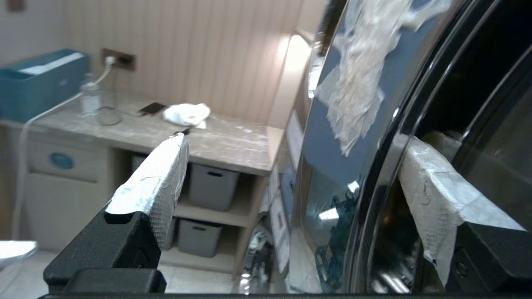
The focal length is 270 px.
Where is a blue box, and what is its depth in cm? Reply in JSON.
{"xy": [32, 92], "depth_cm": 108.6}
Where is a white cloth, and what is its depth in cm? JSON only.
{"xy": [183, 114], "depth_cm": 139.6}
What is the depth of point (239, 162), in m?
1.277
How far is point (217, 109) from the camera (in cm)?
164.0
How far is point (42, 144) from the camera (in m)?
1.173
